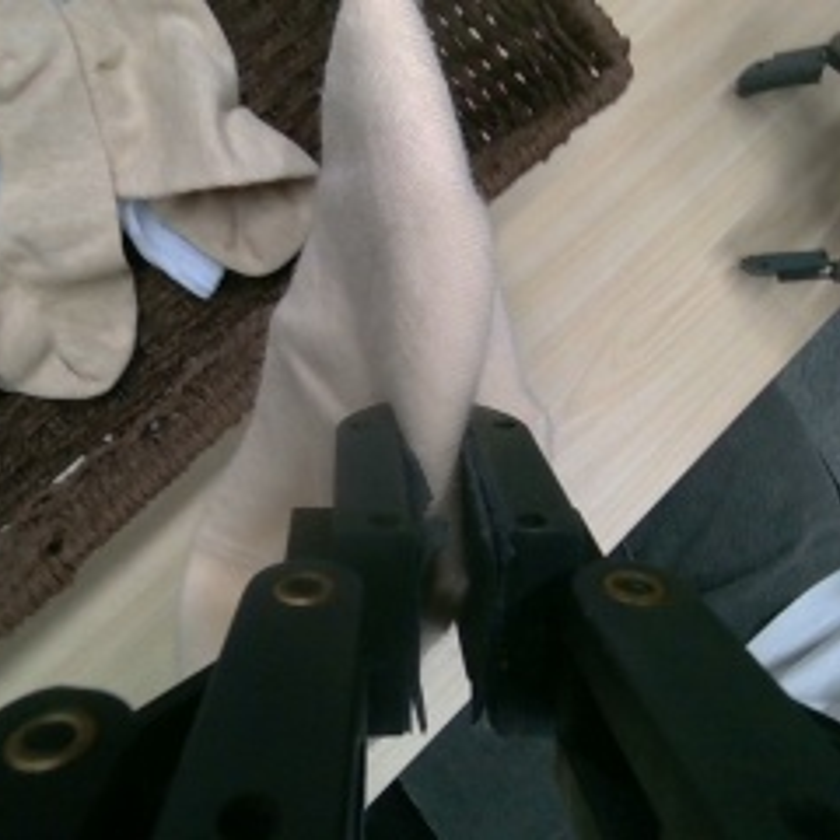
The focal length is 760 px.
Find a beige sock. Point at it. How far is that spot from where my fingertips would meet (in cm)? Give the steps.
Where the fingertips would meet: pixel (418, 470), depth ≈ 11.4 cm
Beige sock: pixel (208, 162), depth ≈ 27.1 cm
Ahead = object depth − fingertip depth = 27.1 − 11.4 = 15.7 cm
Right of the fingertips ≈ -6.2 cm
Down from the fingertips ≈ -10.0 cm
Total distance = √(ahead² + right² + down²) = √(15.7² + (-6.2)² + (-10.0)²) = 19.6 cm
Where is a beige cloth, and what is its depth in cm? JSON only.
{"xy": [393, 334], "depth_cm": 10.7}
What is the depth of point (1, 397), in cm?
29.1
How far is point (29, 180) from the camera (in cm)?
27.7
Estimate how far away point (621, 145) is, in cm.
38.5
